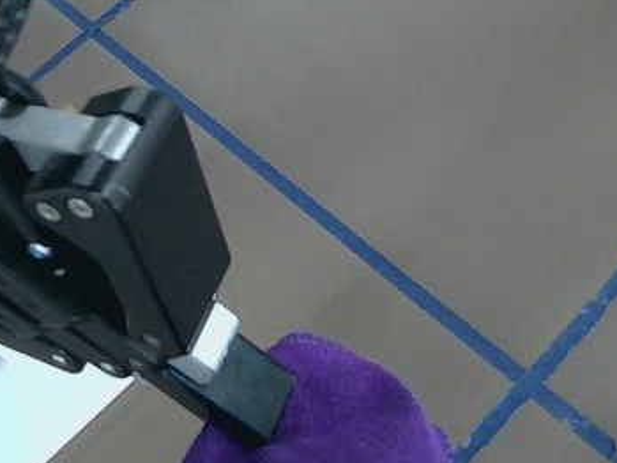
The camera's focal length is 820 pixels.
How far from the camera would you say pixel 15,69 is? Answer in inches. 24.1 in
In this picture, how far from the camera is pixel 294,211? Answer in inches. 20.1 in
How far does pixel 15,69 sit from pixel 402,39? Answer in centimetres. 29.5 cm
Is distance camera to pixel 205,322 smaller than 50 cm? yes
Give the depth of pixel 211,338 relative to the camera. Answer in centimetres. 20.8 cm
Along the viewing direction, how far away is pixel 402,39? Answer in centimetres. 55.9 cm
